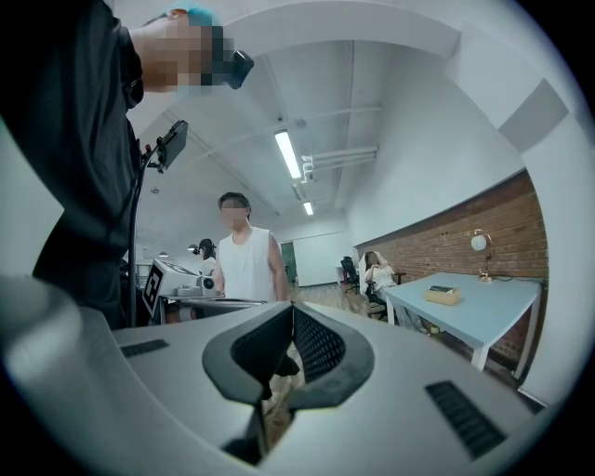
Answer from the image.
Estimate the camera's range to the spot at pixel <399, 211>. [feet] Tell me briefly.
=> Its depth is about 6.2 ft.
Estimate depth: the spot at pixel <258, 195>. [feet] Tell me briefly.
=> Looks like 13.4 ft.
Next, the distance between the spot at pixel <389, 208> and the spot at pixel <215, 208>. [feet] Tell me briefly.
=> Estimated: 15.7 ft.
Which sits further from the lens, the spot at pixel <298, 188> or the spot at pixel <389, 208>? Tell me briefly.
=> the spot at pixel <298, 188>
